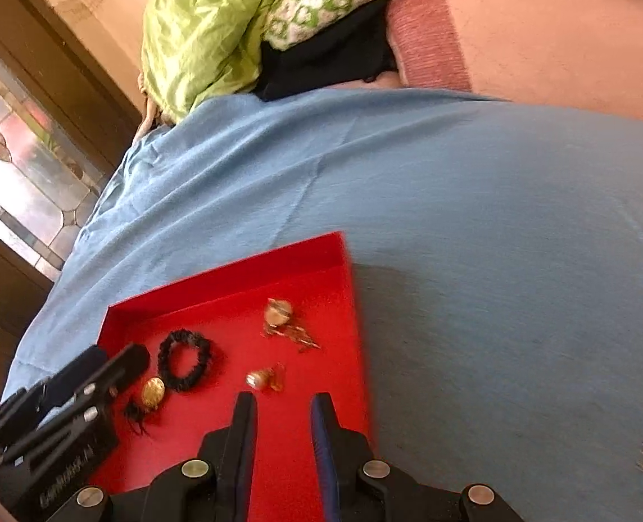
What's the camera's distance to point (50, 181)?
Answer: 73.7 cm
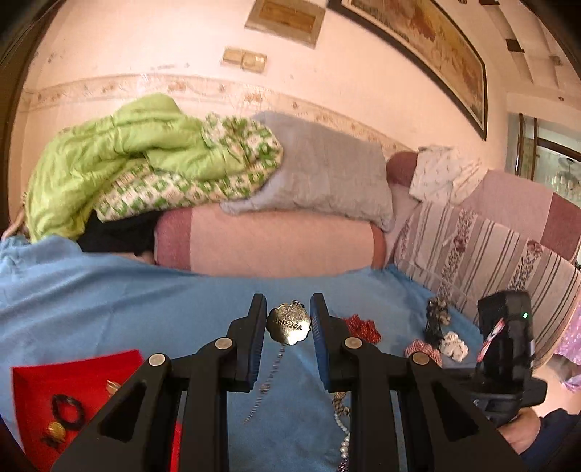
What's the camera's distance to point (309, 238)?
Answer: 68.5 cm
